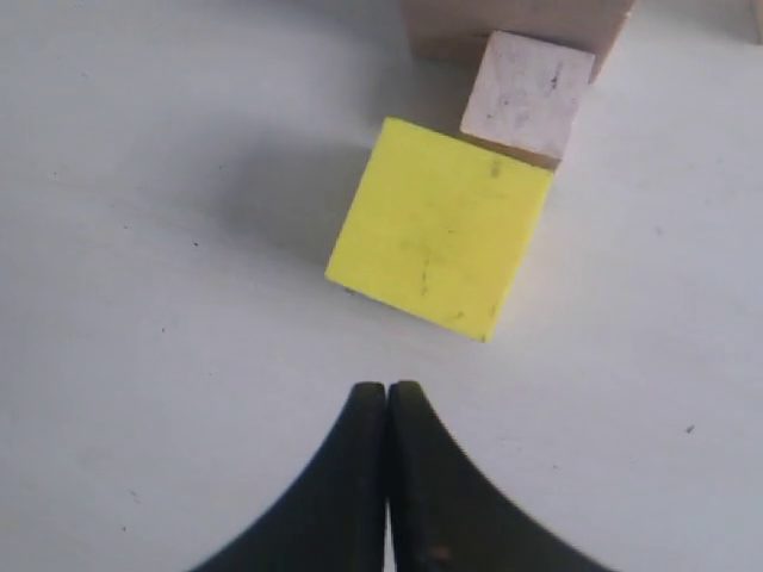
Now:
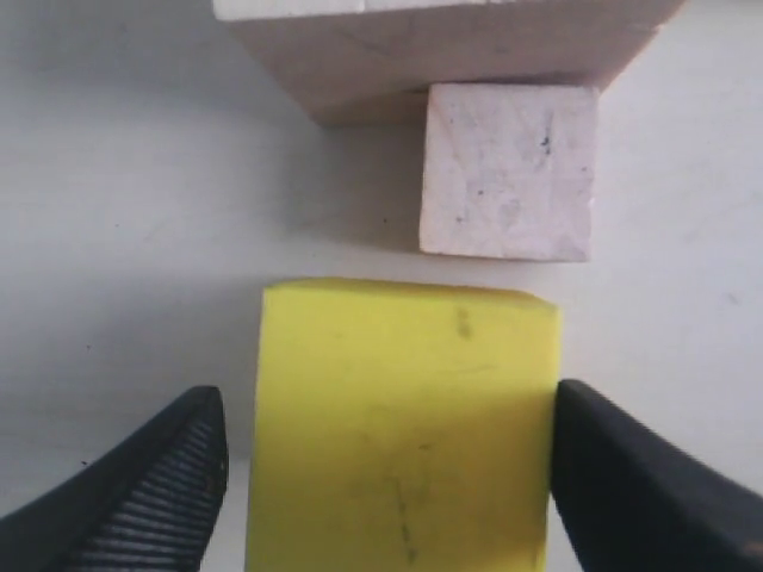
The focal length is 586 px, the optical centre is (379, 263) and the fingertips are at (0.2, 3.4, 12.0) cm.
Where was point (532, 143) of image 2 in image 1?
[546, 79]
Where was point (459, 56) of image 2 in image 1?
[512, 8]
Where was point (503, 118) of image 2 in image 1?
[532, 60]
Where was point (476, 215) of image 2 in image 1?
[500, 116]
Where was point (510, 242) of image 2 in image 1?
[517, 137]
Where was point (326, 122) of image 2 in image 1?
[415, 52]
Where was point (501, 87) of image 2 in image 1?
[534, 40]
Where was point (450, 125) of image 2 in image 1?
[498, 58]
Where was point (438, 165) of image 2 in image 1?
[484, 81]
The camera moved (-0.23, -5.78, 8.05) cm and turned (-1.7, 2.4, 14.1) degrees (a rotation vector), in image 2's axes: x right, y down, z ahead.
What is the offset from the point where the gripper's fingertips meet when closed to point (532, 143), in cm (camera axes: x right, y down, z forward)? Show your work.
Same point in image 1: (546, 79)
Lens distortion: small
Corrected for the turn = (546, 79) rotated by (1.7, -2.4, -14.1) degrees = (470, 29)
Disparity in y = 29 - 143 = -114 px
Pixels from centre = 29 - 263 = -234 px
Depth = (focal length × move down - pixels from centre × move ahead) / disparity = (586 × (-5.78) - (-234) × 8.05) / (-114) = (-3387.08 - (-1883.7)) / (-114) = -1503.38 / (-114) = 13.2 cm
Right of the camera = (x - centre x) × depth / focal length = (532 - 379) × 13.2 / 586 = 3.4 cm
Down from the camera = (y - centre y) × depth / focal length = (143 - 263) × 13.2 / 586 = -2.7 cm
From the fingertips = (right, down, depth) - fingertips = (3.4, -2.7, 13.2) - (0.2, 3.4, 12.0) = (3.2, -6.1, 1.2) cm
Would the fingertips close on that exact spot? no
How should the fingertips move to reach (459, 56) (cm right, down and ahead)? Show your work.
Same point in image 1: (512, 8)
Lens distortion: small
Corrected for the turn = (512, 8) rotated by (1.7, -2.4, -14.1) degrees = (420, -33)
Disparity in y = -33 - 56 = -89 px
Pixels from centre = -33 - 263 = -296 px
Depth = (focal length × move down - pixels from centre × move ahead) / disparity = (586 × (-5.78) - (-296) × 8.05) / (-89) = (-3387.08 - (-2382.8)) / (-89) = -1004.28 / (-89) = 11.3 cm
Right of the camera = (x - centre x) × depth / focal length = (459 - 379) × 11.3 / 586 = 1.5 cm
Down from the camera = (y - centre y) × depth / focal length = (56 - 263) × 11.3 / 586 = -4.0 cm
From the fingertips = (right, down, depth) - fingertips = (1.5, -4.0, 11.3) - (0.2, 3.4, 12.0) = (1.3, -7.4, -0.7) cm
Would the fingertips close on that exact spot? no
